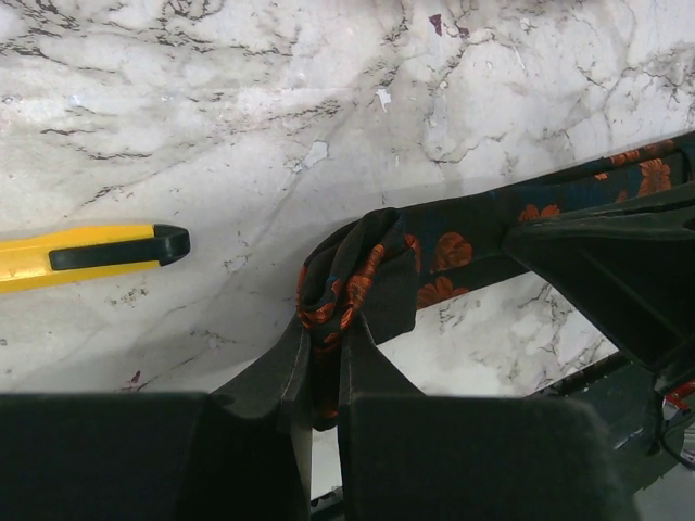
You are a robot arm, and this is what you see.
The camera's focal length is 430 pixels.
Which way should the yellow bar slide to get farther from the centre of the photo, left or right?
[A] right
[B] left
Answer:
[B]
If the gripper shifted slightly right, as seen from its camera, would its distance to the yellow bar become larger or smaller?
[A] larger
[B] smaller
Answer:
[A]
